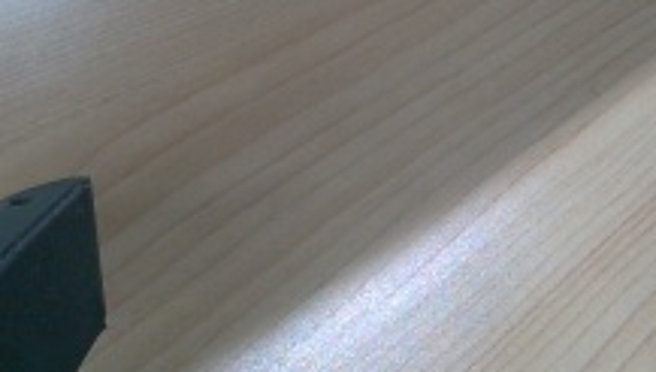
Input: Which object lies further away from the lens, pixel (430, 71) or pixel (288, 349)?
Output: pixel (430, 71)
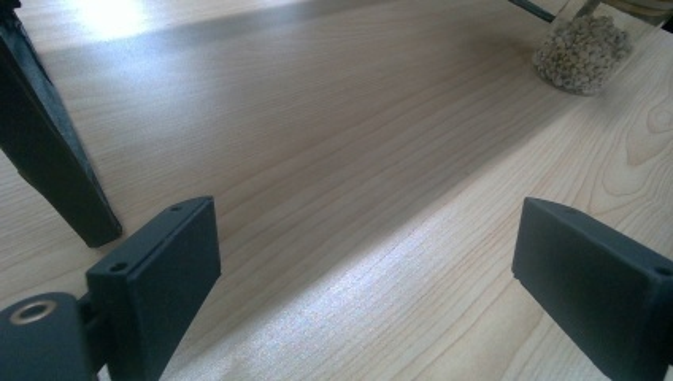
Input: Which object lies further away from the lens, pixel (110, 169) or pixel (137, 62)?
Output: pixel (137, 62)
